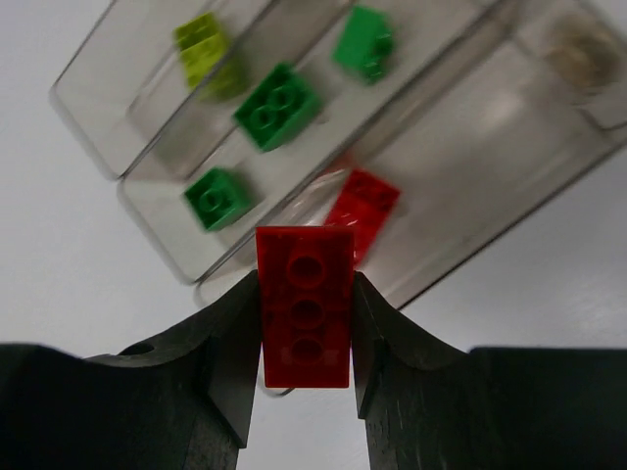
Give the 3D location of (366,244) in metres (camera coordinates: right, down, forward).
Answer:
(0.026, 0.007, 0.227)

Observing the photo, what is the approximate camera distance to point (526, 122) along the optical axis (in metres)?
0.21

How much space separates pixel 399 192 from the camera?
0.22 meters

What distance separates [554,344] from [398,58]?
0.628 feet

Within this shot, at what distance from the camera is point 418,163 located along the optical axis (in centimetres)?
23.3

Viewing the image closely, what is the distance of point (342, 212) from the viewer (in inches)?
8.92

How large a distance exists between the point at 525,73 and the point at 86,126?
0.26 m

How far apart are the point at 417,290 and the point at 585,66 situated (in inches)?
5.62

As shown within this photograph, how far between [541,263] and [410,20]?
0.533 feet

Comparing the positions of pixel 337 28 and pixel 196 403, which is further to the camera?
pixel 337 28

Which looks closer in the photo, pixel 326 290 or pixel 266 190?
pixel 326 290

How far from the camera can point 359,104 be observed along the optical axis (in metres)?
0.24

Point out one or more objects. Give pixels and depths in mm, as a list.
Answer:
- containers [460,166]: 226 mm

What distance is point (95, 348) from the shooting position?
32.0cm

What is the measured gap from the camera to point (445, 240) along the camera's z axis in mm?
232

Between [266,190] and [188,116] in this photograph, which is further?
[266,190]

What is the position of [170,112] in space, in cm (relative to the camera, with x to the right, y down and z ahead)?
(-11.1, -8.9, 28.2)

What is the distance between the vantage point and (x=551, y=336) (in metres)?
0.22
